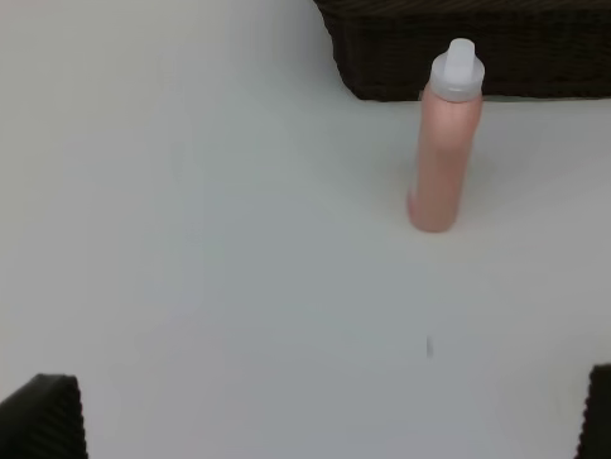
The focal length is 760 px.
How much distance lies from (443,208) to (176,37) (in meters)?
0.27

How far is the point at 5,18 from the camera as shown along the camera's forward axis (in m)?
0.60

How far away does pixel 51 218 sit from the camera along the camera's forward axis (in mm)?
475

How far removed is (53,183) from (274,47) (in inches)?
7.74

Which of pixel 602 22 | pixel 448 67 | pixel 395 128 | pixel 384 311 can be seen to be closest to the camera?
pixel 448 67

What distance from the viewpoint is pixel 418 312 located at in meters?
0.43

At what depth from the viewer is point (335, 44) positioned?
0.51 metres

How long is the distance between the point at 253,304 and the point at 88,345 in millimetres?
91

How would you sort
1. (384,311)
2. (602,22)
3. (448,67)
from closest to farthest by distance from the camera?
(448,67) → (384,311) → (602,22)

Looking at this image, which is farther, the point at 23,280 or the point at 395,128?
the point at 395,128

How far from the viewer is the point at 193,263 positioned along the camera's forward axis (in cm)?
45.3

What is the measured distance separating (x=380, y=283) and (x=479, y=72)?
5.18 inches

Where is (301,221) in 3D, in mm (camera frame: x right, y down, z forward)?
(-3, -5, 473)

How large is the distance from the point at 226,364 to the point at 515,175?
225mm

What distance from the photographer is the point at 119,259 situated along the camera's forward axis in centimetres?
45.5

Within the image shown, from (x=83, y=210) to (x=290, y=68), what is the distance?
0.614 feet

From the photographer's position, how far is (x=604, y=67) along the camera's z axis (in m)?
0.51

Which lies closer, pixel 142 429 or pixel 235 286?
pixel 142 429

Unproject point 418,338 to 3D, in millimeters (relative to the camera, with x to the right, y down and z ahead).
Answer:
(62, 59, 420)

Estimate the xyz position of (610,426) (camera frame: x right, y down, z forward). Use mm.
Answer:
(44, 29, 113)

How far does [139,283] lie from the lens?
44.4 cm

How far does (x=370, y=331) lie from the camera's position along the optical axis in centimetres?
42.2

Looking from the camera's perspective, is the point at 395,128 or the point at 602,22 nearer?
the point at 602,22
